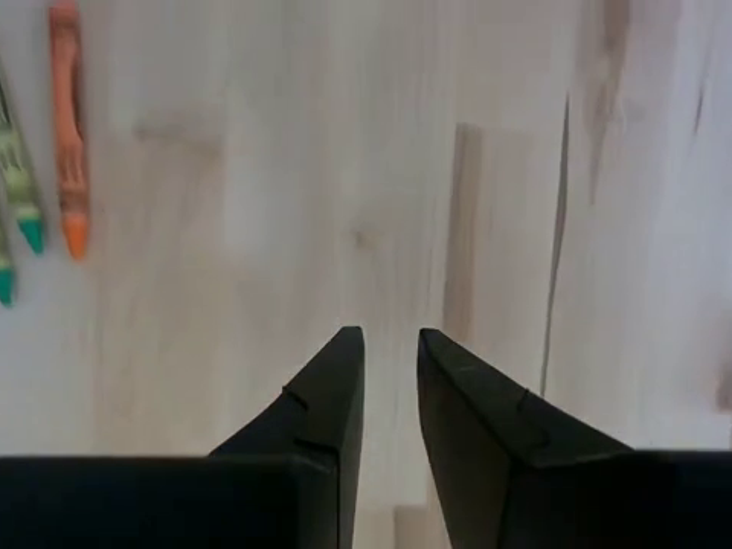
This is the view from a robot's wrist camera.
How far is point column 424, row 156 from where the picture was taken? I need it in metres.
Around 0.192 m.

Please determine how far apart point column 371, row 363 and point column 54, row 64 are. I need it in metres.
They're about 0.160 m apart.

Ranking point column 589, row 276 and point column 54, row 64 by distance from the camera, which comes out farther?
Point column 589, row 276 is the more distant one.

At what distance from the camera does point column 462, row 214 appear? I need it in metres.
Roughly 0.196 m from the viewpoint.

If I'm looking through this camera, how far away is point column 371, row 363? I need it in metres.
Approximately 0.197 m.

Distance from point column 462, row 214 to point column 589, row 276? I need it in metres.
approx 0.059 m

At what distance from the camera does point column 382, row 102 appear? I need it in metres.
Maybe 0.189 m.

